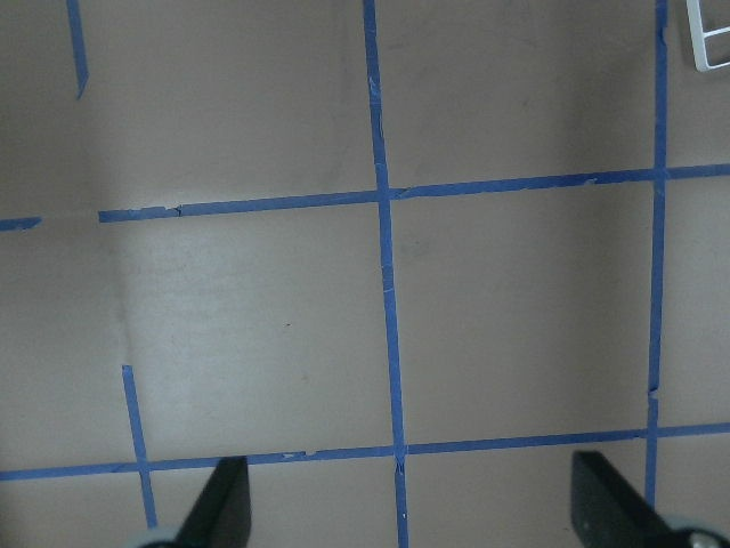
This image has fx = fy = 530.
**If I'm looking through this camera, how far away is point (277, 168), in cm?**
Point (277, 168) sits about 45.4 centimeters away.

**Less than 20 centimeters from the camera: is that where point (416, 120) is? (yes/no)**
no

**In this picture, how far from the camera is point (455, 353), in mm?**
484 millimeters, roughly.

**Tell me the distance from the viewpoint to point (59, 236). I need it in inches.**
Maybe 18.4 inches.

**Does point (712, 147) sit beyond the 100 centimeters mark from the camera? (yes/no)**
no

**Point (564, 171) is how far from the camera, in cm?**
Point (564, 171) sits about 45.3 centimeters away.

